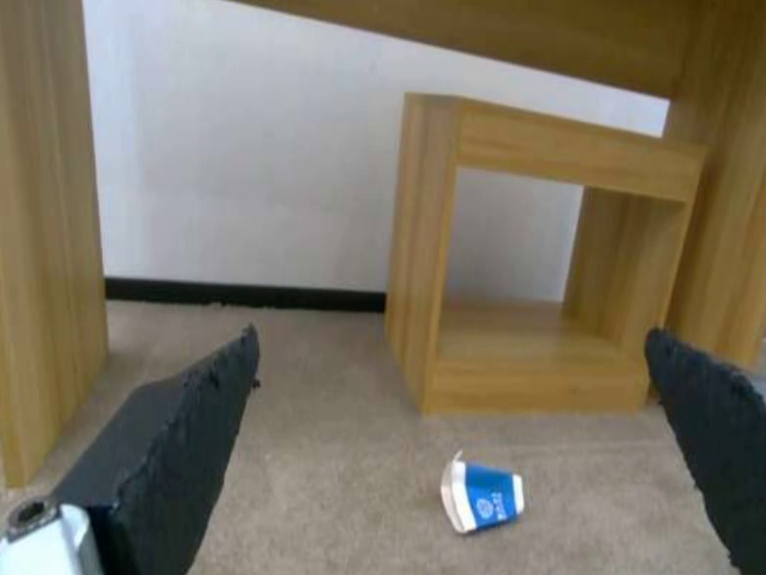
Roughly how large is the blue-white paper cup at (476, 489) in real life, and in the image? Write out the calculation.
True span ≈ 12.6 cm
Edge pixels: (442, 497), (520, 479)
Span in pixels = √((520 − 442)² + (497 − 479)²) = 80 px
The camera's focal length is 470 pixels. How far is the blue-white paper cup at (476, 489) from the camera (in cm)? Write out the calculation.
Depth = focal length × true span ÷ span in pixels = 470 × 12.6 ÷ 80 = 74.0 cm
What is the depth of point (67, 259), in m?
0.761
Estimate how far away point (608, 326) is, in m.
1.229
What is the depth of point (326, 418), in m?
0.918
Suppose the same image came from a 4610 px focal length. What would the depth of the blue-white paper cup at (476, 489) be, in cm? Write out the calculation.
Depth = focal length × true span ÷ span in pixels = 4610 × 12.6 ÷ 80 = 726.1 cm
